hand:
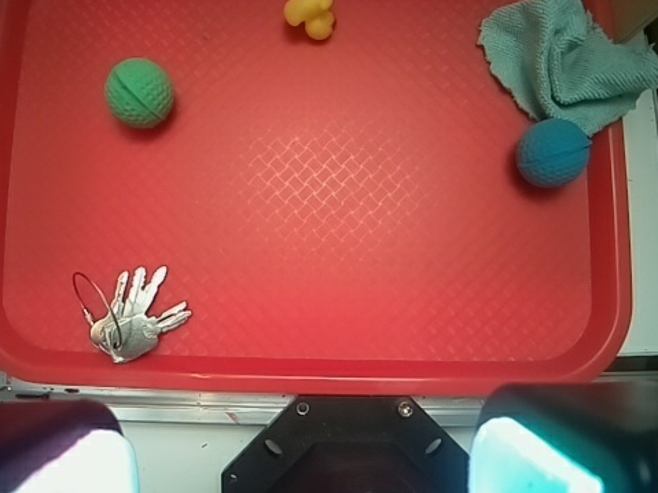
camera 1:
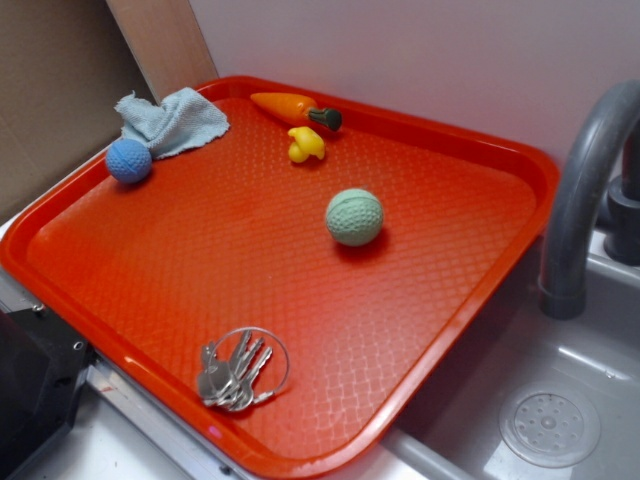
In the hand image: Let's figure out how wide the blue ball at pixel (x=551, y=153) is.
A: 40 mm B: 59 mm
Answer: A
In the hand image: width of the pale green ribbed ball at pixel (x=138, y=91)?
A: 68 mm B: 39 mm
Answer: B
